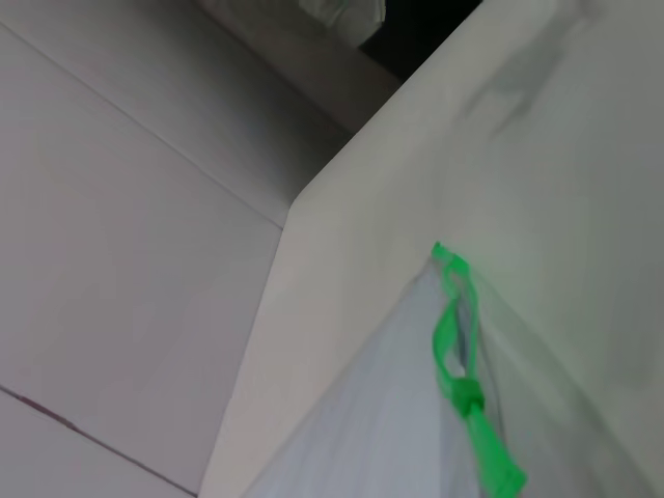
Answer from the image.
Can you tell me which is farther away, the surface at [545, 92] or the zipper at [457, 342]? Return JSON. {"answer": "surface at [545, 92]"}
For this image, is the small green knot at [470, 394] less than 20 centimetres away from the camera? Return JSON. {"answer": false}
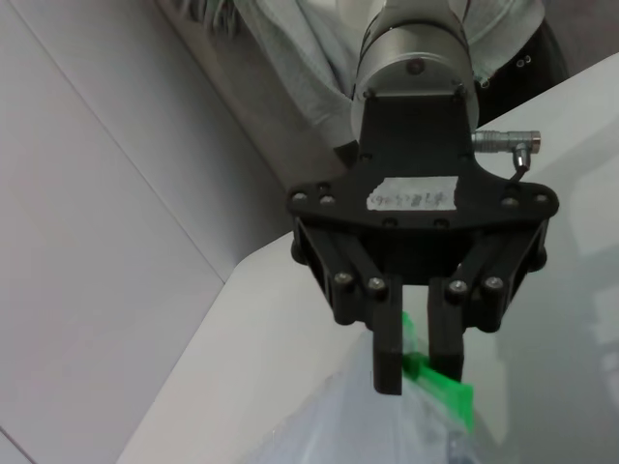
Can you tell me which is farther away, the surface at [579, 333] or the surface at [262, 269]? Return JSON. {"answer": "surface at [262, 269]"}
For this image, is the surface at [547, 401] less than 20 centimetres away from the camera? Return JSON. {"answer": false}
